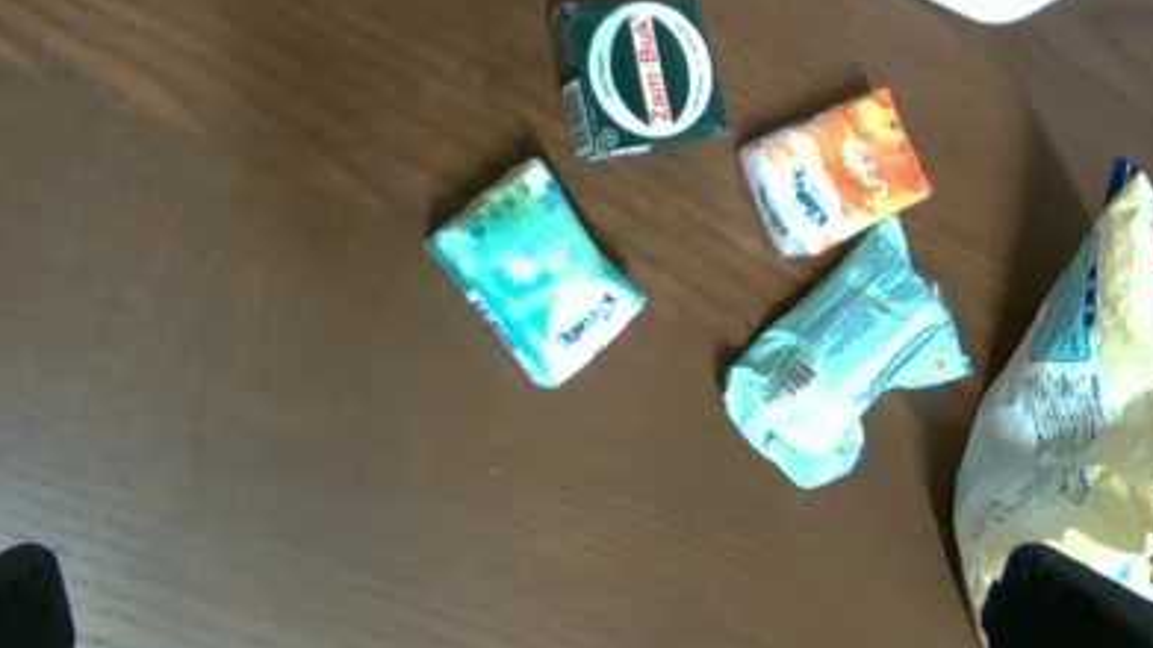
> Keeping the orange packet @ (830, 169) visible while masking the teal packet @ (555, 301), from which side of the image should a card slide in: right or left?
left
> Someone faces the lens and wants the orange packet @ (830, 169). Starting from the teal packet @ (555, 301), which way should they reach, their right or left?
left
